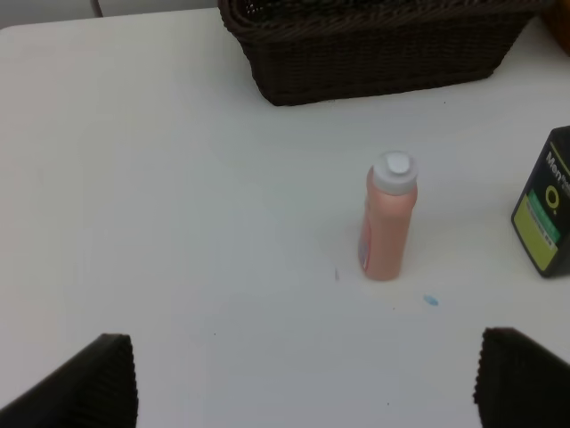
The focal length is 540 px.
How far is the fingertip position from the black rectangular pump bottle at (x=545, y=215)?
32.4 cm
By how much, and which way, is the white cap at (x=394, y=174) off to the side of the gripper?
right by 6.4 cm
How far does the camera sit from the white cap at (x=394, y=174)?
34.2 cm
